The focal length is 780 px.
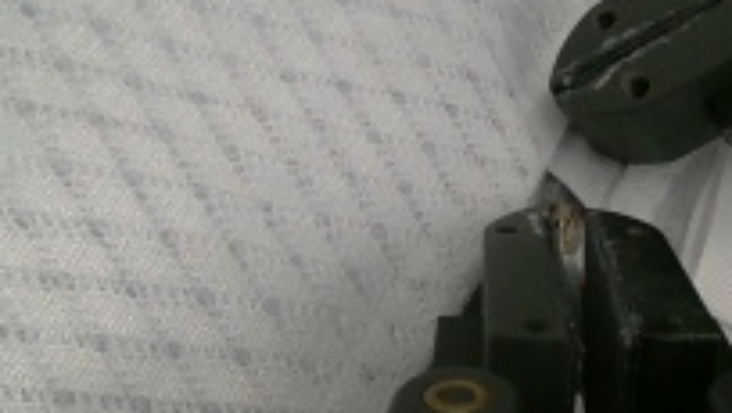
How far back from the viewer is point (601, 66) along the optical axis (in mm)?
106

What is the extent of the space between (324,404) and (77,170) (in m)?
0.041

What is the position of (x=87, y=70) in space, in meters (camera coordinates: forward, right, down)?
(0.106, -0.034, -0.017)

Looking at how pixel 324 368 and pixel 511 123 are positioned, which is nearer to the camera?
pixel 324 368

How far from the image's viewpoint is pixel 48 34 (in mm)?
106

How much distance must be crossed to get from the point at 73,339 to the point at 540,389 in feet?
0.181

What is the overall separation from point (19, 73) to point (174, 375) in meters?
0.042

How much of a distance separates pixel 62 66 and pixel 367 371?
0.177 feet

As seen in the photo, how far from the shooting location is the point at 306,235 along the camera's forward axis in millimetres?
106

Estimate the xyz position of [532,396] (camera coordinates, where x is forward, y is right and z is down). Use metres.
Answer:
(0.067, 0.015, 0.017)

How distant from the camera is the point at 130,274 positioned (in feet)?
0.321

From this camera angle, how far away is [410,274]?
0.108 metres

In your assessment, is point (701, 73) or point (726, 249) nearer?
point (701, 73)

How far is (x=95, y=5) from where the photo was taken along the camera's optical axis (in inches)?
4.32

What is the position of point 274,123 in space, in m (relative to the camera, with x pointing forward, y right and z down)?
(0.110, -0.012, -0.011)

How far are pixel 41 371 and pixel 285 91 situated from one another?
4.7cm

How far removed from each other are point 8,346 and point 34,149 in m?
0.024

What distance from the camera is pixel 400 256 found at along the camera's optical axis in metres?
0.108

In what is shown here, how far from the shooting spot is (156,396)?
0.306ft

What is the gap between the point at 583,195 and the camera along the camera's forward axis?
11.7 cm
